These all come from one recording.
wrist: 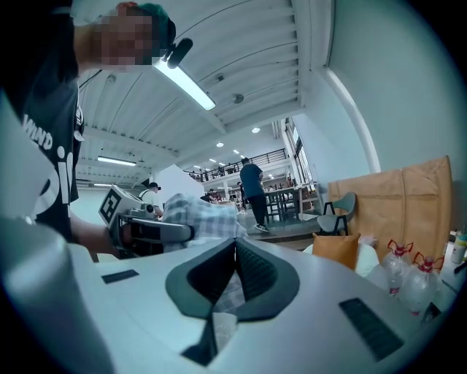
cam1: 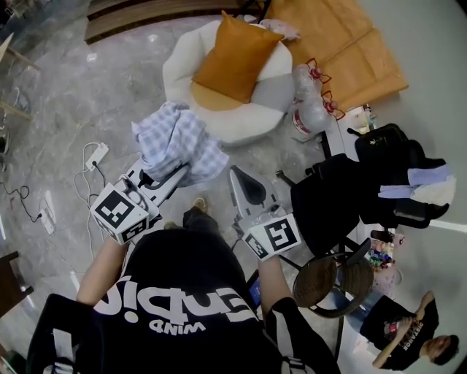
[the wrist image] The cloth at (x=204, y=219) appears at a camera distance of 0.18 m.
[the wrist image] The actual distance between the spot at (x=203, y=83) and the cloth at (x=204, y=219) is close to 2.07 m.
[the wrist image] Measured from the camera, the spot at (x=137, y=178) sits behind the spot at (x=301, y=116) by 1.77 m.
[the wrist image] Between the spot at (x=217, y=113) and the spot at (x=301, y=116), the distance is 2.16 m.
